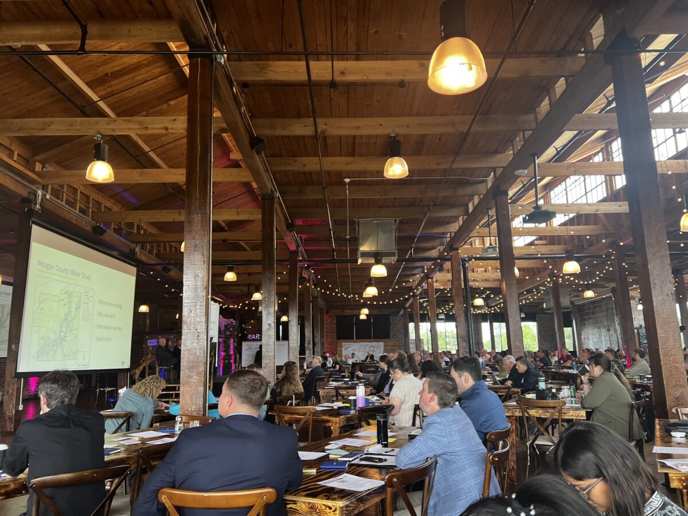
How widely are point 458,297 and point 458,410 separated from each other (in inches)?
409

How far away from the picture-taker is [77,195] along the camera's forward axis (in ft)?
31.9

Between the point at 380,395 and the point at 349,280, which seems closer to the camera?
the point at 380,395

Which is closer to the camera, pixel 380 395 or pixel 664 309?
pixel 664 309

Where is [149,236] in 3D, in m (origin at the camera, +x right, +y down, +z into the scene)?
(-4.62, -0.51, 11.80)

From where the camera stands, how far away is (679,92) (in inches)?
454

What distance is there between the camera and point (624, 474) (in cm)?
156

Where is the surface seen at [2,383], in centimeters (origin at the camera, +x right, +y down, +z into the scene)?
(-790, 291, 1149)

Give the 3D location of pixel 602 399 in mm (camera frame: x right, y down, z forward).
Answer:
(2614, 1436, 5027)

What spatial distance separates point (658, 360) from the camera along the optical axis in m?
4.47

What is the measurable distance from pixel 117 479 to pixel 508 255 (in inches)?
313

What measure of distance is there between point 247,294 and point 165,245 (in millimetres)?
8988

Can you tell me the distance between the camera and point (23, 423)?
268 centimetres

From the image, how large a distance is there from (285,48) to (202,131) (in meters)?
1.76

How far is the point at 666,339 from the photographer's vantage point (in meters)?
4.45

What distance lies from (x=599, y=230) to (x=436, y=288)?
30.3 feet

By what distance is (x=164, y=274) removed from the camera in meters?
14.4

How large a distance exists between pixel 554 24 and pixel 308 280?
12.5 meters

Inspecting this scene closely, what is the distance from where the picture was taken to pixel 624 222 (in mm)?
13359

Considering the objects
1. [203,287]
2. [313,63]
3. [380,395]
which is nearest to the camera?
[203,287]

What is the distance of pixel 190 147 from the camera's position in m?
4.68

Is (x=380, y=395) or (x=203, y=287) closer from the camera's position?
(x=203, y=287)

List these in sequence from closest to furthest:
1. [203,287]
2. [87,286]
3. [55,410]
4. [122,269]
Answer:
[55,410] < [203,287] < [87,286] < [122,269]
